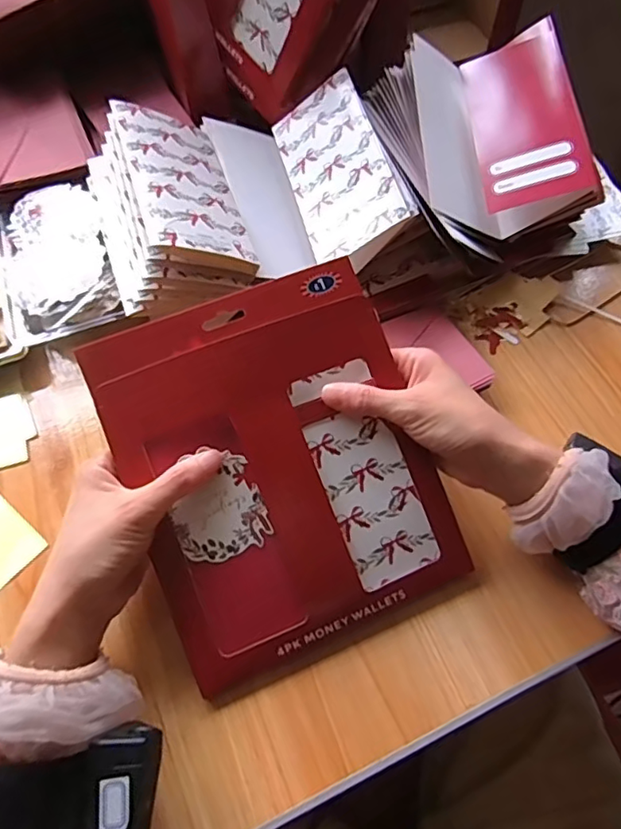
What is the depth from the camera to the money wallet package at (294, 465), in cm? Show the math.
Edge pixels: (207, 302), (333, 635)
Actual size across the line of sight ≈ 23.4 cm
Apparent size = sqrt((333 - 207)^2 + (635 - 302)^2) = 356 px
Focal length ≈ 550 px
Distance from the camera = focal length * actual size / apparent size = 550 * 23.4 / 356 = 36.2 cm
